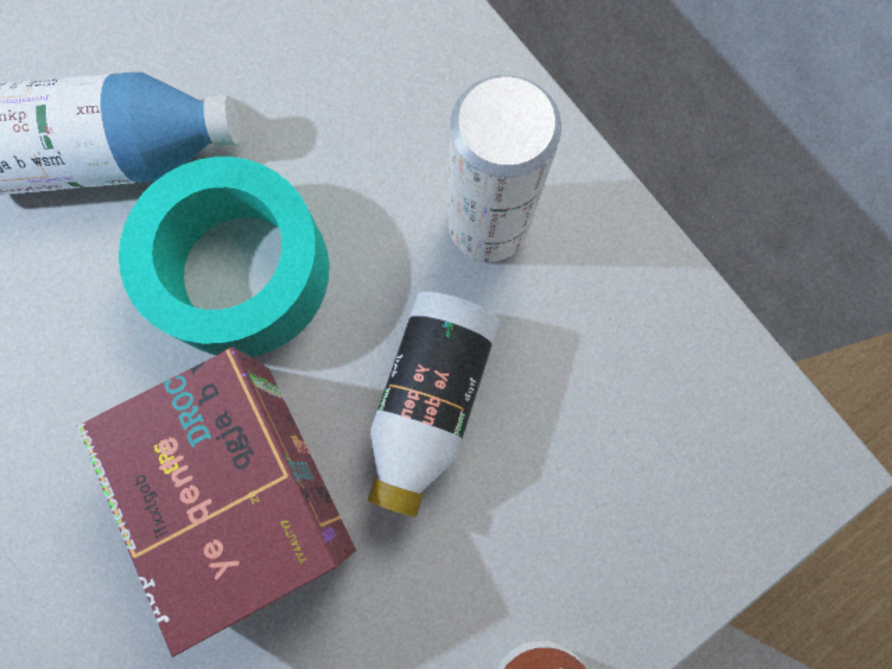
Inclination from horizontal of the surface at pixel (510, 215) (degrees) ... 90 deg
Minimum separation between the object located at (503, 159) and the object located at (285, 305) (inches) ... 3 inches
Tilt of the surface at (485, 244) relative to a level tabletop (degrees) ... 90 deg
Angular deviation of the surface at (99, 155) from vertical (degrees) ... 34 deg
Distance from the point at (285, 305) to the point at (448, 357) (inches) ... 4 inches
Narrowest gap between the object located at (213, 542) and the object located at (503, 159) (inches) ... 6 inches
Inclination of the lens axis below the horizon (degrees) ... 78 deg
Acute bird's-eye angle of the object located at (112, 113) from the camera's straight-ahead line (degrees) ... 84 deg
